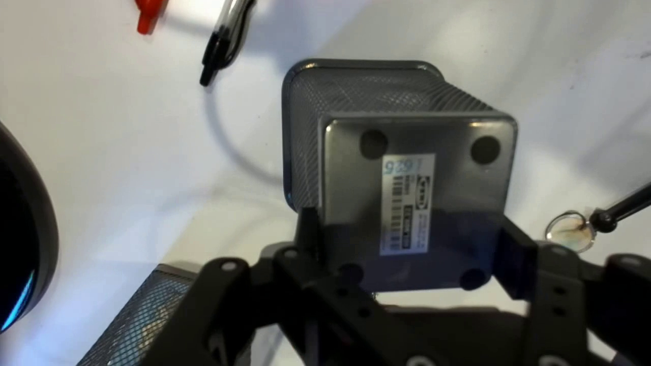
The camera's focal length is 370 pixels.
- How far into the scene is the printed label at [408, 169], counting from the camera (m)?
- The distance between the lens and the printed label at [408, 169] is 0.132 m.
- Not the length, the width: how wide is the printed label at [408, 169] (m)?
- To fit around the printed label at [408, 169], the fingers should spread 0.018 m.
